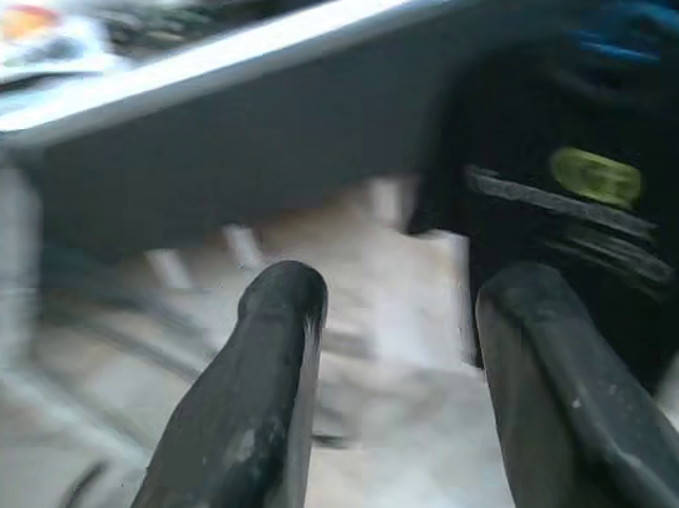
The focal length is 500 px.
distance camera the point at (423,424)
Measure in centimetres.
The estimated depth of the point at (423,424) from the camera is 93.7 centimetres.

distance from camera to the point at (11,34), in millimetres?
From the lens, the point at (11,34) is about 1038 millimetres away.

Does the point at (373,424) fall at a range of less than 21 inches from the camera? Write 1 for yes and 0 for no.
0

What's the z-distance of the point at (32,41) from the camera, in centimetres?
In camera coordinates, the point at (32,41) has a depth of 100.5 centimetres.

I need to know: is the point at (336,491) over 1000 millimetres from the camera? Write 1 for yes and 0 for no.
0

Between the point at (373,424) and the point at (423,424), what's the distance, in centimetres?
The Euclidean distance from the point at (373,424) to the point at (423,424) measures 9.6 centimetres.

